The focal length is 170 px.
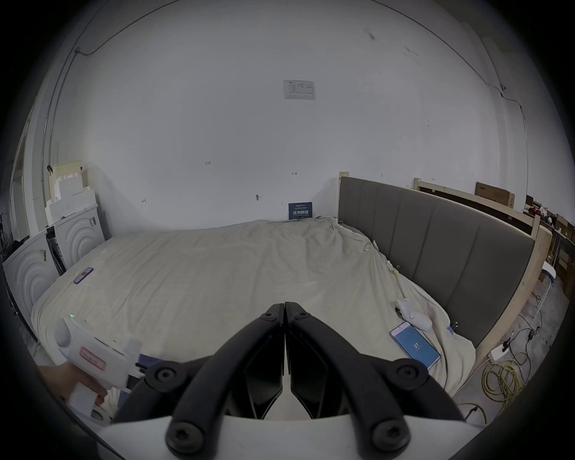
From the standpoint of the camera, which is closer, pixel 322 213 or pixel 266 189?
pixel 266 189

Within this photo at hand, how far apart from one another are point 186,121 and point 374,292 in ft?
4.849

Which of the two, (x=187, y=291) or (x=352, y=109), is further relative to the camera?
(x=352, y=109)

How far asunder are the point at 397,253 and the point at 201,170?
1.264 meters

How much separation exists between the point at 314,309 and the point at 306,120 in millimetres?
1165

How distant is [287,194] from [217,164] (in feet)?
1.819

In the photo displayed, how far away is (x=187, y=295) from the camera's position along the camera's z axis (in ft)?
1.610

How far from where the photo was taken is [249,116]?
98.4cm

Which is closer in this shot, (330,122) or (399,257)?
(399,257)

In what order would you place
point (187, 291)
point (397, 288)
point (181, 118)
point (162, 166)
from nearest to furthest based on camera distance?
point (397, 288), point (187, 291), point (181, 118), point (162, 166)

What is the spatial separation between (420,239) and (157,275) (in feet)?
3.280

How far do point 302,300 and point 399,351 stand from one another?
0.309m

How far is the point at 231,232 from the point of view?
103.8cm

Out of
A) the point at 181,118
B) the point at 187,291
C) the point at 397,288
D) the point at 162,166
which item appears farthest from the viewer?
the point at 162,166

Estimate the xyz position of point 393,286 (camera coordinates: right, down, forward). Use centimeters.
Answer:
(34.9, 18.4, 47.2)

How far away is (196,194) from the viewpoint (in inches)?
44.32

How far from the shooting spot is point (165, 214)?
3.736ft

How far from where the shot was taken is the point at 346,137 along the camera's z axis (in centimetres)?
110.5

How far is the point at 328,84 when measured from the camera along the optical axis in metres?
0.939

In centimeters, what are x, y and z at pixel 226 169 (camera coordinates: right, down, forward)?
(-43.0, -42.6, 110.0)

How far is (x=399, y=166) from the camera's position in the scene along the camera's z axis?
1.219 m

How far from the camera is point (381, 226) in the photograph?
657 mm

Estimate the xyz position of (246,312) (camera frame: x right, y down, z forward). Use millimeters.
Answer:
(-120, 234, 443)
